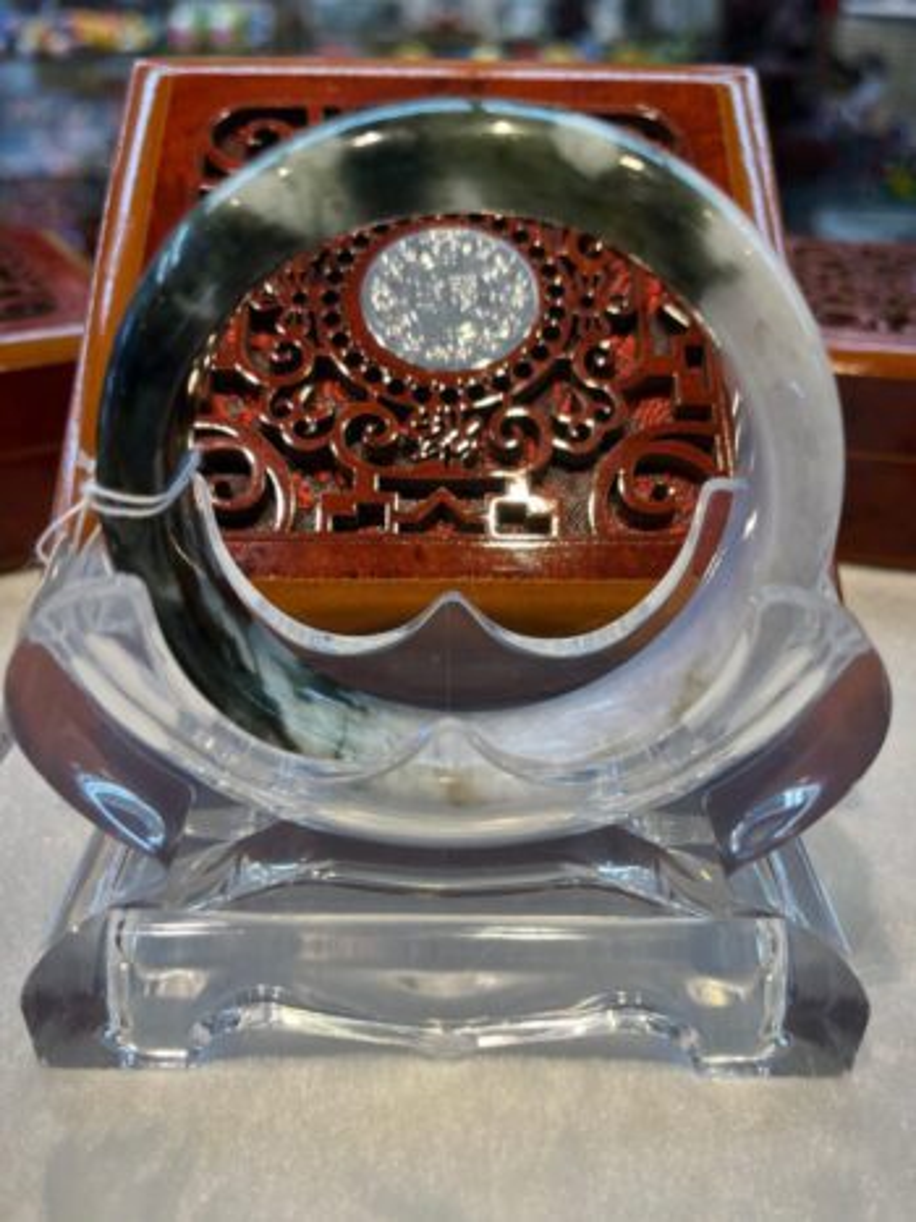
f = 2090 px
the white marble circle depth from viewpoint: 28 cm
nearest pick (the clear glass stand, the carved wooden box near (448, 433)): The clear glass stand
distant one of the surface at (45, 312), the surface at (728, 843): The surface at (45, 312)
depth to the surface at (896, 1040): 23 cm
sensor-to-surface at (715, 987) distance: 22 cm
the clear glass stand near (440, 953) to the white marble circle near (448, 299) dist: 9 cm
